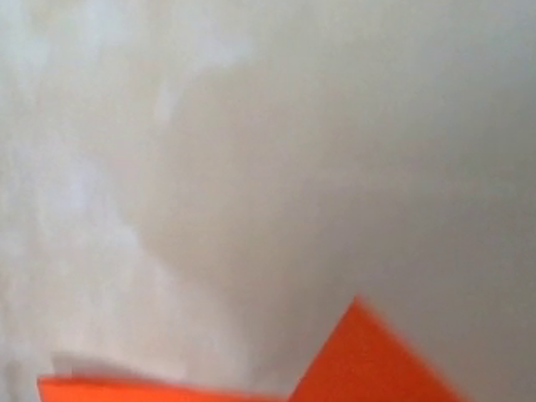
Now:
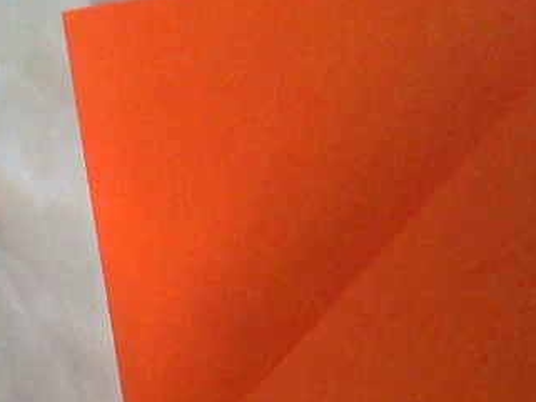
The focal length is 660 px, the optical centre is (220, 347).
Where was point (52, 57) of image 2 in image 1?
[64, 357]
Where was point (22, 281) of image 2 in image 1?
out of view
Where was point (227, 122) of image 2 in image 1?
out of view
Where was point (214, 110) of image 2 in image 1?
out of view
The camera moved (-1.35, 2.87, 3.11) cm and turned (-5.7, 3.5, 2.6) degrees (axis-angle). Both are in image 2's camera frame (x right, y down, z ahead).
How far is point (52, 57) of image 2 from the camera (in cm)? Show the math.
In image 1: (64, 357)
Lens distortion: small
Without the rotation = (64, 357) rotated by (5.7, -3.5, -2.6) degrees = (19, 299)
Parallax in y = 299 - 57 = 242 px
Pixels from centre = 299 - 347 = -48 px
Depth = (focal length * move down - pixels from centre * move ahead) / parallax = (660 * 2.87 - (-48) * 3.11) / 242 = (1894.2 - (-149.28)) / 242 = 2043.48 / 242 = 8.4 cm
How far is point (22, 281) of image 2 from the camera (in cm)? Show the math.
In image 1: out of view, so can't triangulate
Depth ~ 10.6 cm
